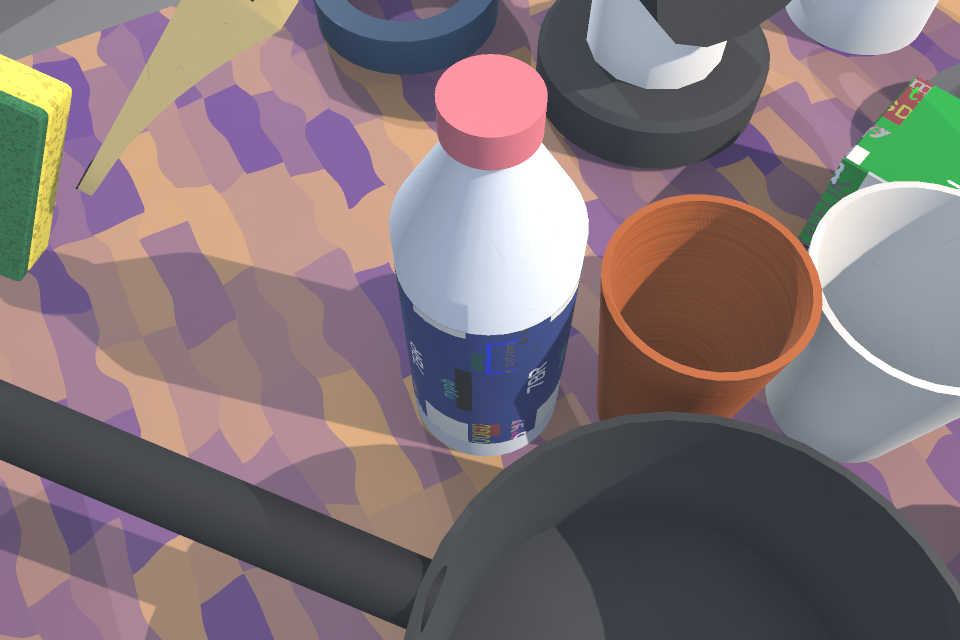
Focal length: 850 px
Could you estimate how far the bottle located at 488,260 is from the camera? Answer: Around 25.1cm.
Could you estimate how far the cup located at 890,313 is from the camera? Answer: Around 37.2cm.
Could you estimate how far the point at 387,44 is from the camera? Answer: Around 46.5cm.
